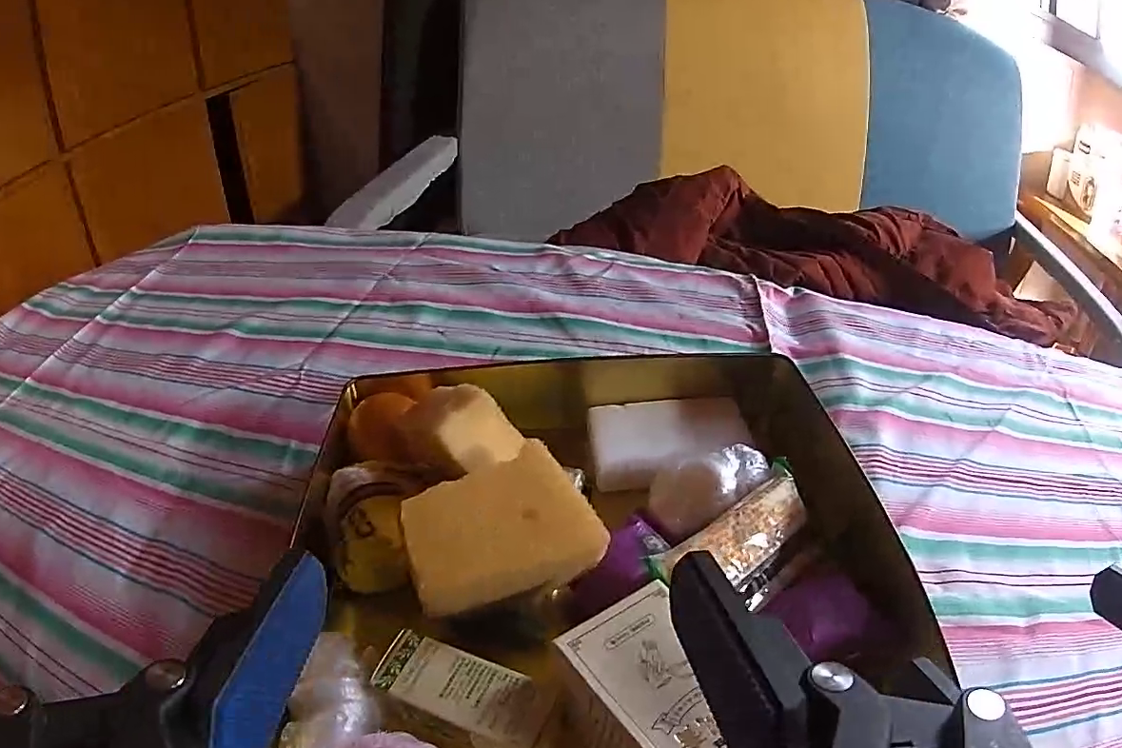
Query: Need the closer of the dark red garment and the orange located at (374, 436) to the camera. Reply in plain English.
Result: The orange is closer to the camera.
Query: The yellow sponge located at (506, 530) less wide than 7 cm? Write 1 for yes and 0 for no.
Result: 1
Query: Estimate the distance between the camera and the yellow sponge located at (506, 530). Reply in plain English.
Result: Close to 22.3 cm.
